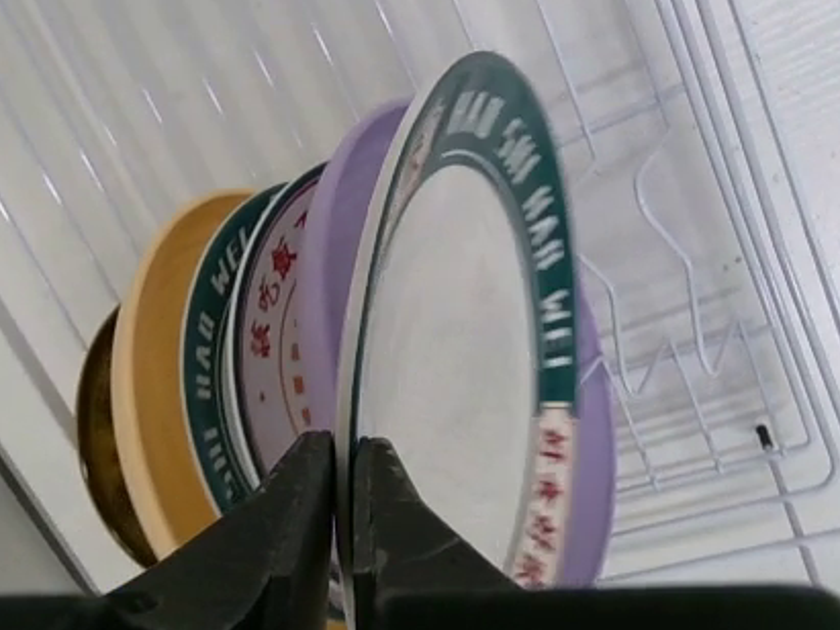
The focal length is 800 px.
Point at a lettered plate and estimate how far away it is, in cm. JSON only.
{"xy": [460, 311], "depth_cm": 21.2}
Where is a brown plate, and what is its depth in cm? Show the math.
Location: (99, 444)
Edge pixels: (92, 340), (125, 552)
Size in the image = √((125 − 92)² + (552 − 340)²) = 215 px
Physical size ≈ 9.1 cm
Depth = focal length × physical size ÷ size in the image = 800 × 9.1 ÷ 215 = 33.9 cm
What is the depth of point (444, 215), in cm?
20.3
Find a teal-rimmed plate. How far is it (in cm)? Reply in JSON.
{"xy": [205, 336], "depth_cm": 27.2}
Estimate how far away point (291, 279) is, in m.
0.28
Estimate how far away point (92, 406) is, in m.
0.33
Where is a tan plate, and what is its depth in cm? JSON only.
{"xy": [160, 373], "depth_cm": 25.5}
